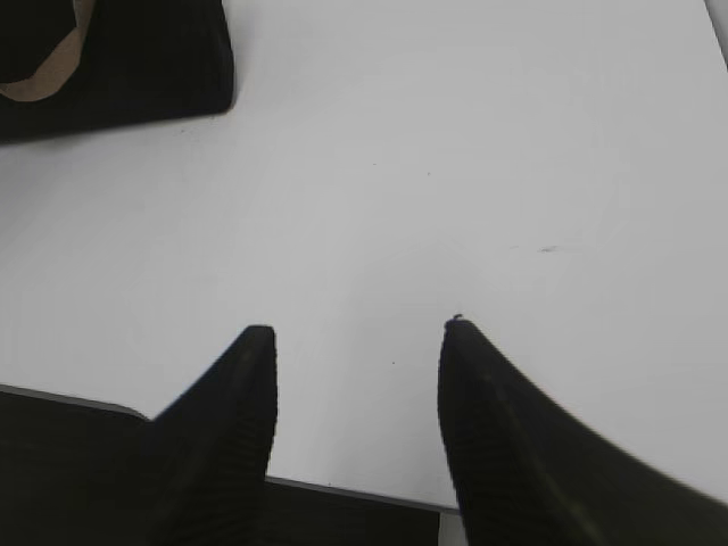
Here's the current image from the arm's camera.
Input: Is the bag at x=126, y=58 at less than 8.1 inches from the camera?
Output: No
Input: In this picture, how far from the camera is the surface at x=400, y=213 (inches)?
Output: 15.5 inches
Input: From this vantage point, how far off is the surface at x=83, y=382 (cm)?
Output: 31.6 centimeters
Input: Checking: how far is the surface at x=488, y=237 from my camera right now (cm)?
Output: 38.5 centimeters
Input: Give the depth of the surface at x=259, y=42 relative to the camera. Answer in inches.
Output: 19.3 inches
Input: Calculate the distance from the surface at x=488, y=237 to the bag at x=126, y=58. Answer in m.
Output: 0.270 meters
